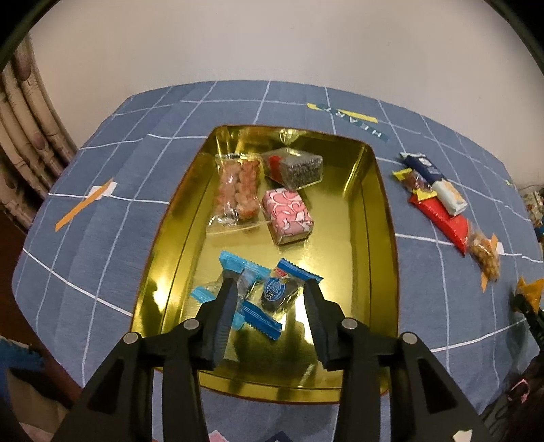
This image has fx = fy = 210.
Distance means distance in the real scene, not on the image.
distance point column 293, row 94 and point column 115, row 203
Roughly is fine.
15 inches
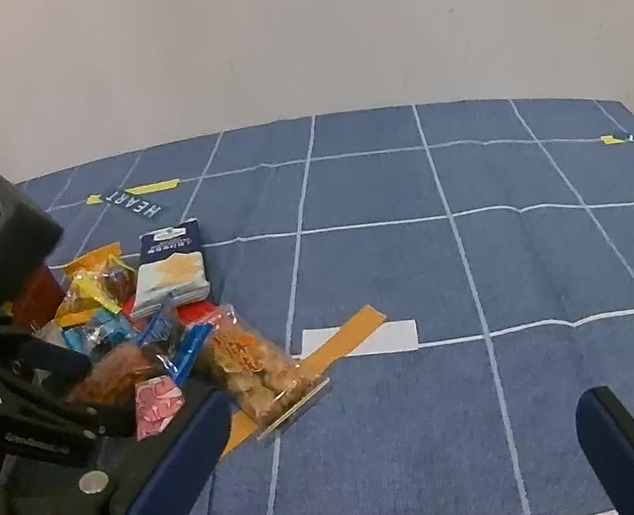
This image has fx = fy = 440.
distance point column 391, row 348 and point column 514, row 241
Roughly is fine.
5 inches
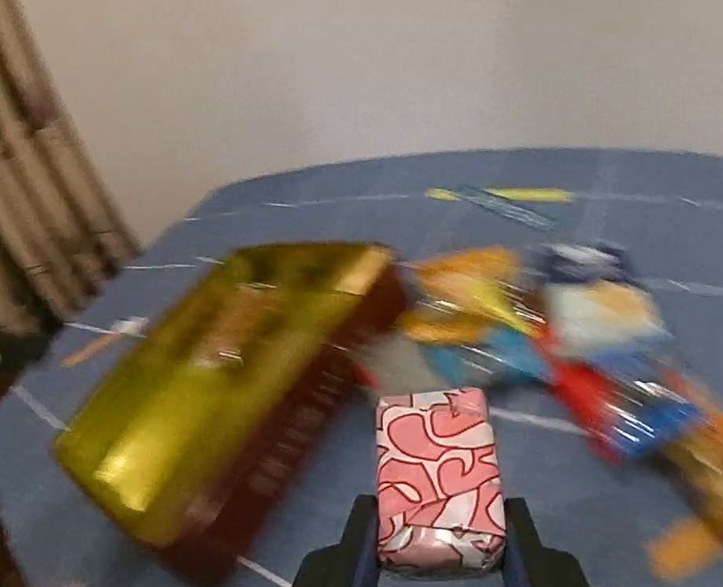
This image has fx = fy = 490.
distance point column 161, row 102 and point column 327, row 239
Roughly is fine.
22 inches
